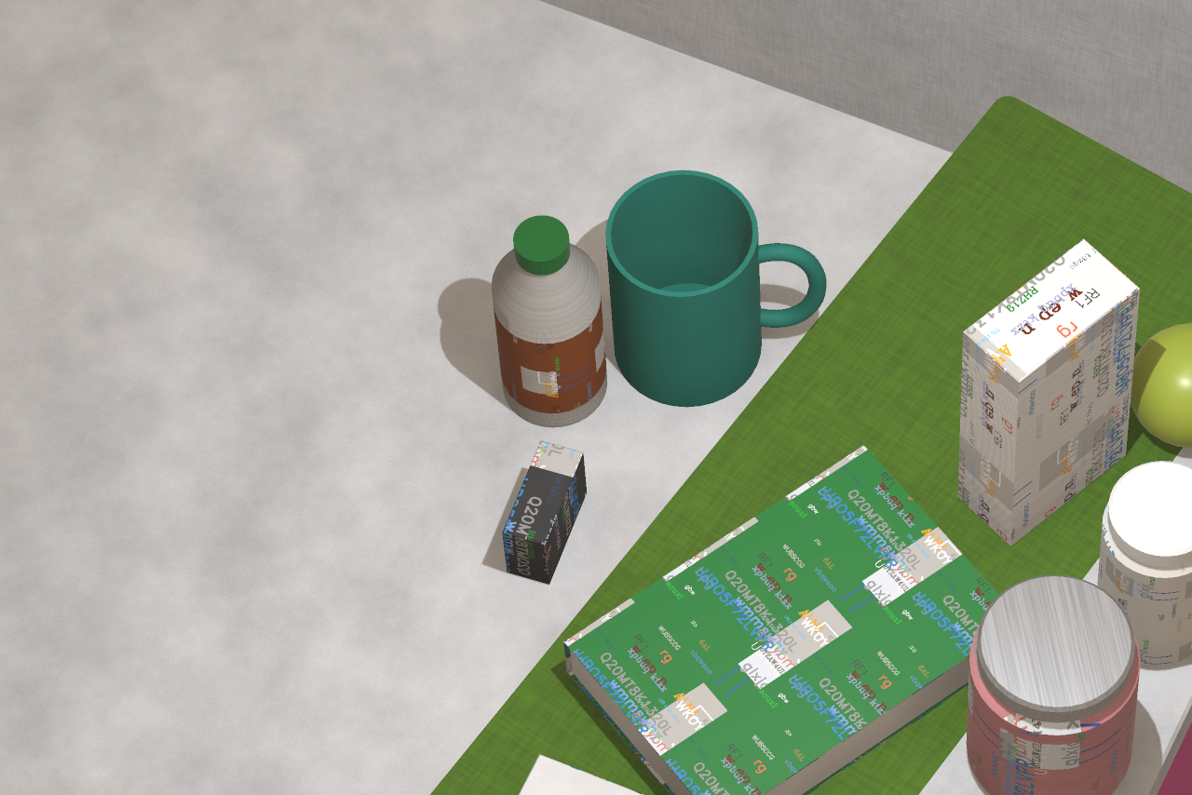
Am I right that the bottle at (549, 326) is wider than 0.02 meters?
[A] Yes
[B] No
A
